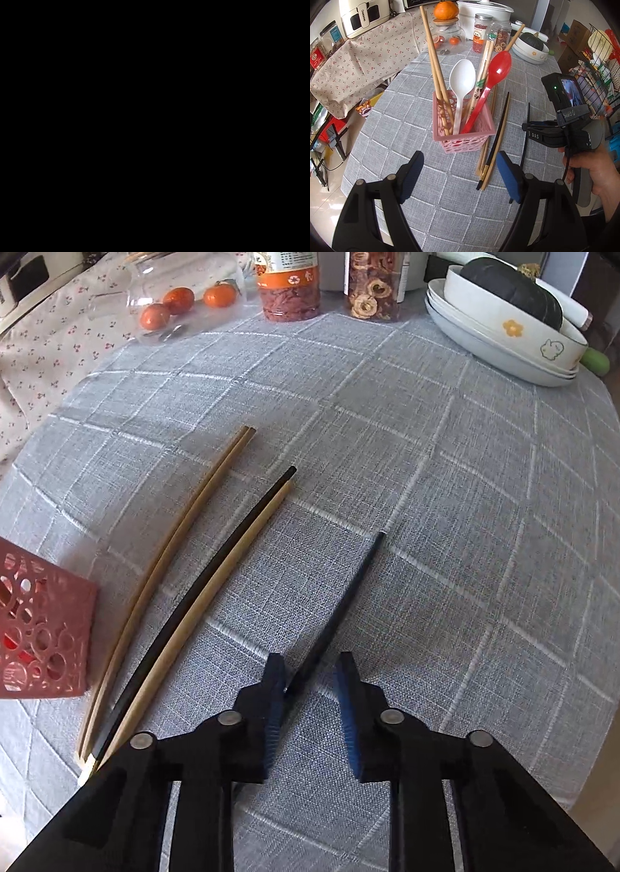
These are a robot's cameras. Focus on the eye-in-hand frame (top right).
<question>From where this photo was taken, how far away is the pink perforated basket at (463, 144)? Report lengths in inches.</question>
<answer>around 7.1 in</answer>
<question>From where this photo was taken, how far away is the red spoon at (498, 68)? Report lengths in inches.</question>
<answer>around 5.1 in</answer>
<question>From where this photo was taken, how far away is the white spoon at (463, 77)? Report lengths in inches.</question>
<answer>around 6.0 in</answer>
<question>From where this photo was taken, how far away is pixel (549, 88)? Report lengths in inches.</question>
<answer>around 4.9 in</answer>
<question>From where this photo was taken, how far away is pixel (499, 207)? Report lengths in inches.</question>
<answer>around 7.0 in</answer>
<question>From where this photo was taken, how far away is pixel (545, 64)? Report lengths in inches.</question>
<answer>around 14.8 in</answer>
